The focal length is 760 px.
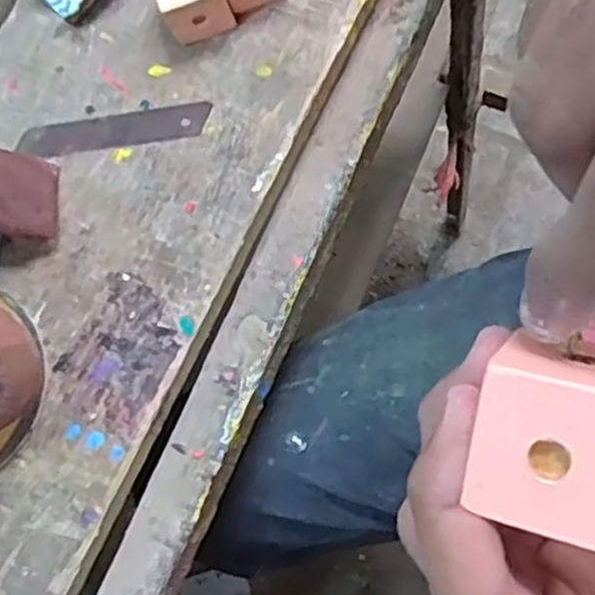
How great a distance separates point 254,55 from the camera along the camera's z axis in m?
0.420

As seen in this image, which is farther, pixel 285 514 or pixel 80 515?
pixel 285 514

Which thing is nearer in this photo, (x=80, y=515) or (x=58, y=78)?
(x=80, y=515)

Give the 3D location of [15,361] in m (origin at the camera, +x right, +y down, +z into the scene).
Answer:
(-0.125, 0.031, 0.372)

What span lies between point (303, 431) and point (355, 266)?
267 millimetres

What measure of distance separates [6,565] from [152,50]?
269 mm

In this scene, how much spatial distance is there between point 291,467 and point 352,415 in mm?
48

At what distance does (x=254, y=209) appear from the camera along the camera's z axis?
1.318 feet

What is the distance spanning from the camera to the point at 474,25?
58.9 cm

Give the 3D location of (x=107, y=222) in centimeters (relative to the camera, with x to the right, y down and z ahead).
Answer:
(-9.3, -3.7, 41.4)

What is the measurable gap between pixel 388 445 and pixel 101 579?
159 mm

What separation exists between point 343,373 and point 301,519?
90mm

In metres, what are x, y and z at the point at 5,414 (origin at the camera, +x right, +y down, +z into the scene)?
(-0.129, 0.055, 0.368)

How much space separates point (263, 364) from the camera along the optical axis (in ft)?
1.329

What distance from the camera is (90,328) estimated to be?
1.322 ft

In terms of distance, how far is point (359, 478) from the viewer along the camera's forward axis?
0.426 meters

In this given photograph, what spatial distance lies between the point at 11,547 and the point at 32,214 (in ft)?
0.527

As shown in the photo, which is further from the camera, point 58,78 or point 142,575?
point 58,78

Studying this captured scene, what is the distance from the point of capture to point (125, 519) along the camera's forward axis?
1.296 feet

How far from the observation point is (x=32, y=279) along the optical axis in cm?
41.5

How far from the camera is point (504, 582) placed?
133mm
